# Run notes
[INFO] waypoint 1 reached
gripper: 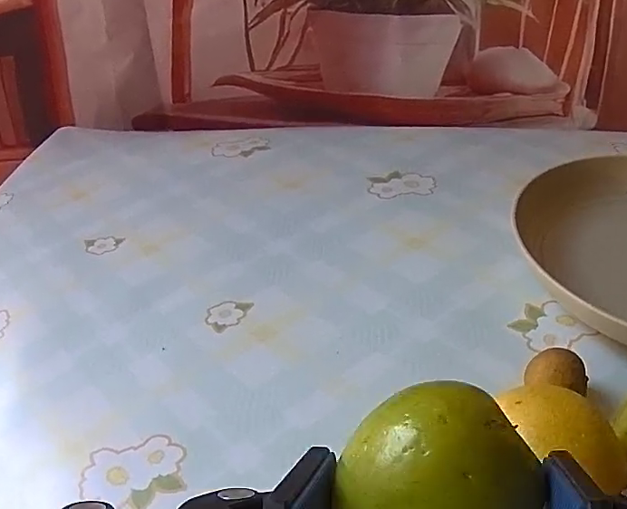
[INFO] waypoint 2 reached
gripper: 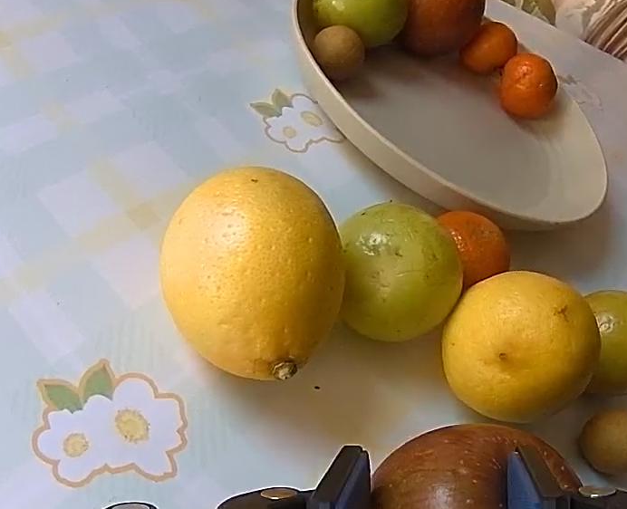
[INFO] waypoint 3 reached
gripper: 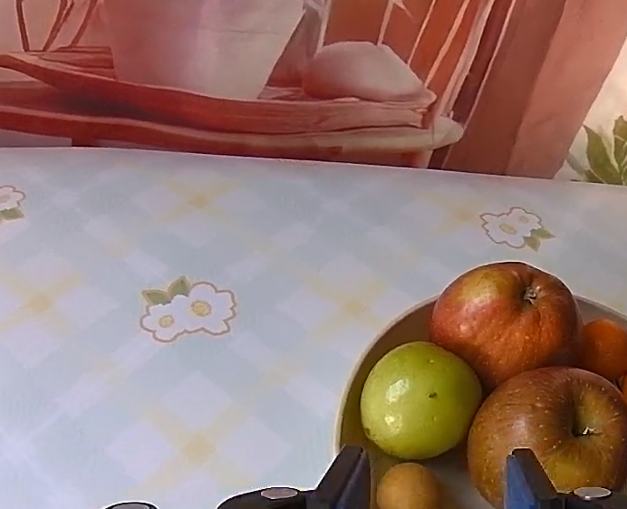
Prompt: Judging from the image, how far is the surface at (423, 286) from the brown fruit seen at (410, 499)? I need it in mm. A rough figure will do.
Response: 141 mm.

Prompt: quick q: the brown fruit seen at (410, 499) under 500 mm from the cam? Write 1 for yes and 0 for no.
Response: 1

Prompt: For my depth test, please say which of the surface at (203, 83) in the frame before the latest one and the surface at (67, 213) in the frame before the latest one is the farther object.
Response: The surface at (203, 83) in the frame before the latest one.

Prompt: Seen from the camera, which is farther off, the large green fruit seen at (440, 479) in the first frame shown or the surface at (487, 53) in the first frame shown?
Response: The surface at (487, 53) in the first frame shown.

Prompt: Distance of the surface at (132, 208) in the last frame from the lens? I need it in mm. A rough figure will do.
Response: 362 mm.

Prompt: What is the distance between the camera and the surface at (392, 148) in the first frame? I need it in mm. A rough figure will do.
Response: 491 mm.

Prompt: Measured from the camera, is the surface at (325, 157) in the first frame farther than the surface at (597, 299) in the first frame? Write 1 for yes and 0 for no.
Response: 1

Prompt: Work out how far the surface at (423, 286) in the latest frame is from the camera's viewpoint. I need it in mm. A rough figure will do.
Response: 352 mm.

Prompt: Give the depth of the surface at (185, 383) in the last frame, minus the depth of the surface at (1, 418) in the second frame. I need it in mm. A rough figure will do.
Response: 115 mm.

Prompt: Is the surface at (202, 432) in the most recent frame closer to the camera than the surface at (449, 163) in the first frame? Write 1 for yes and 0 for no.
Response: 1

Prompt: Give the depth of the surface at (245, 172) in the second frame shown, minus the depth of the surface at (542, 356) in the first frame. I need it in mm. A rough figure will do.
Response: -70 mm.

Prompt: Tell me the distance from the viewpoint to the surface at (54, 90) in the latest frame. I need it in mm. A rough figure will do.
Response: 478 mm.

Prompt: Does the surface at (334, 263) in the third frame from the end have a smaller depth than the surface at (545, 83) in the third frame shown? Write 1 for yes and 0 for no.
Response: 1

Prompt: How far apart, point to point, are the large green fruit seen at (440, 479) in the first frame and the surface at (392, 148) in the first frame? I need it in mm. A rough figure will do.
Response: 391 mm.

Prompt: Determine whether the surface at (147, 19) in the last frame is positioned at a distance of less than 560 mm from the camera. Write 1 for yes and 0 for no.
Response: 1

